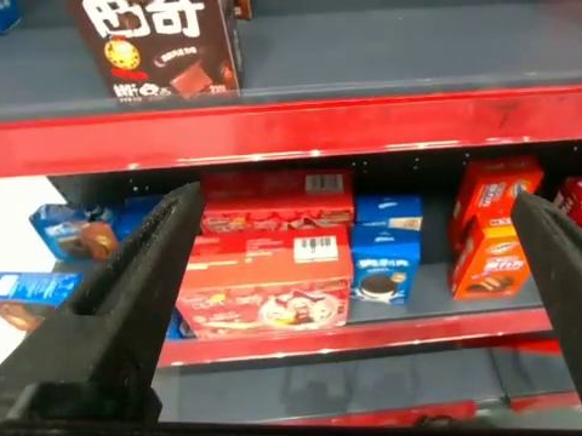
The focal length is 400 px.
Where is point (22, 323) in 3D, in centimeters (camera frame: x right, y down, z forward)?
(-39.9, 15.9, 62.5)

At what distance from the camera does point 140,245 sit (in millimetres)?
101

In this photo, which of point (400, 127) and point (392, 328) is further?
point (392, 328)

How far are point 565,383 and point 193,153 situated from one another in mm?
1041

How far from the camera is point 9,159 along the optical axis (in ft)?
1.00

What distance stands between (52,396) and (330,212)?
0.50m

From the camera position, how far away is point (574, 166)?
683 mm

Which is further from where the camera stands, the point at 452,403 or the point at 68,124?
the point at 452,403

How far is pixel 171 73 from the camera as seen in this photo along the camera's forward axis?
0.28 metres

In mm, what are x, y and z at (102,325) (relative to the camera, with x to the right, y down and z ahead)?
(-37, 21, 80)

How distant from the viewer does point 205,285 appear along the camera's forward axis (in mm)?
500

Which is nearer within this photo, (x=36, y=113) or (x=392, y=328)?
(x=36, y=113)

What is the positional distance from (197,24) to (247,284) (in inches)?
12.53

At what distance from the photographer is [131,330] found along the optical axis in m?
0.09

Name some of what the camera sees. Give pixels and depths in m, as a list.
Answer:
- brown cookie box [155,44]: 0.262 m

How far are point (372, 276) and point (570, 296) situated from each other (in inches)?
18.82

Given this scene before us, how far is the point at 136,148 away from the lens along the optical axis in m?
0.30

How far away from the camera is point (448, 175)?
0.74 metres
